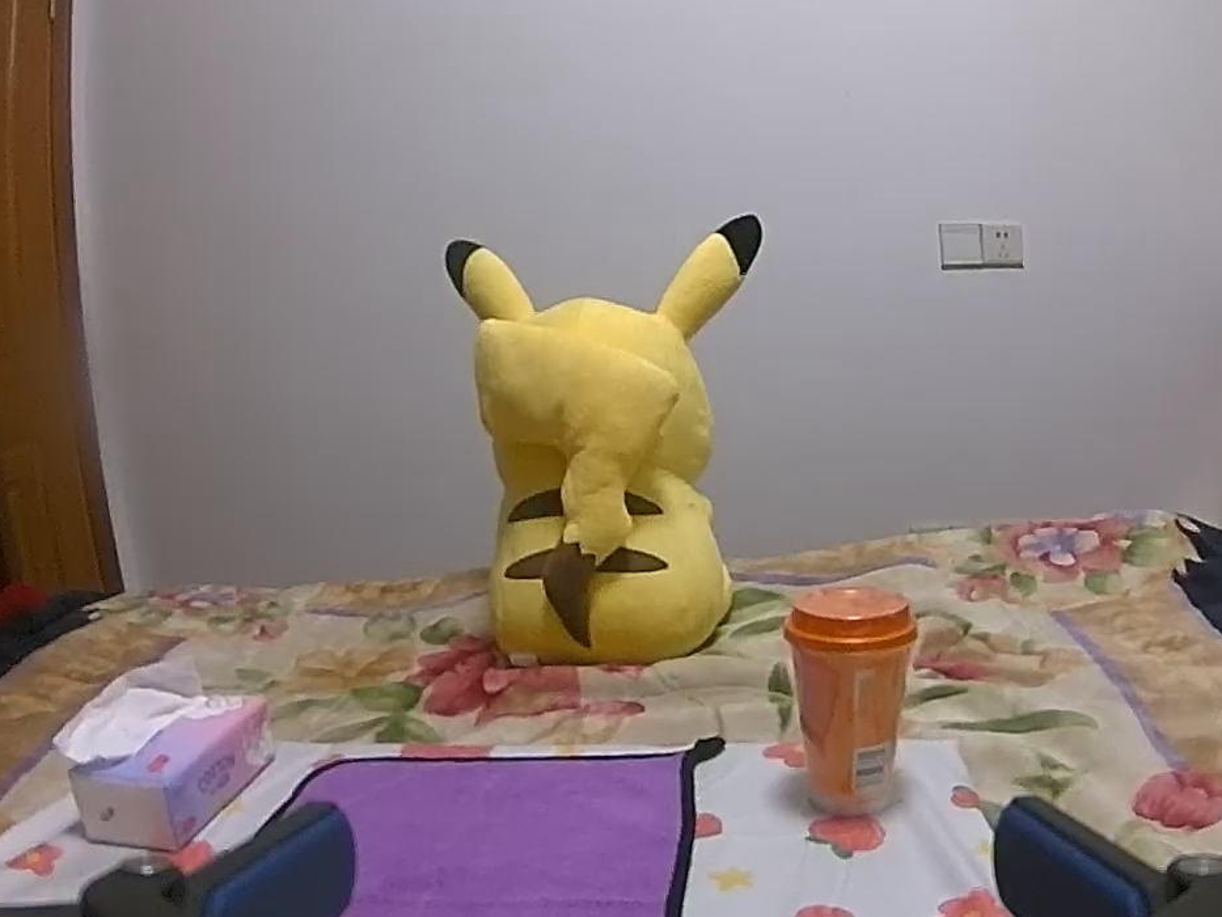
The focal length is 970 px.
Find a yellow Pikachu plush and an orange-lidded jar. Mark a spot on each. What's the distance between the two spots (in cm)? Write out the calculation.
Yellow Pikachu plush: pixel (591, 392), depth ≈ 85.2 cm
Orange-lidded jar: pixel (853, 634), depth ≈ 56.0 cm
Difference in the image plane ≈ 27.0 cm
Depth difference = 85.2 - 56.0 = 29.2 cm
Distance = √(difference in the image plane² + depth difference²) = √(27.0² + 29.2²) = 39.8 cm
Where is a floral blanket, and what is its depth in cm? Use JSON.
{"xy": [1070, 670], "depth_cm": 82.1}
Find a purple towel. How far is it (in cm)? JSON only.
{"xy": [495, 870], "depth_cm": 54.7}
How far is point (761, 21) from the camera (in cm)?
165.5
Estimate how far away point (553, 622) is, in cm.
89.5
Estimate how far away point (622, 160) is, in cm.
174.8
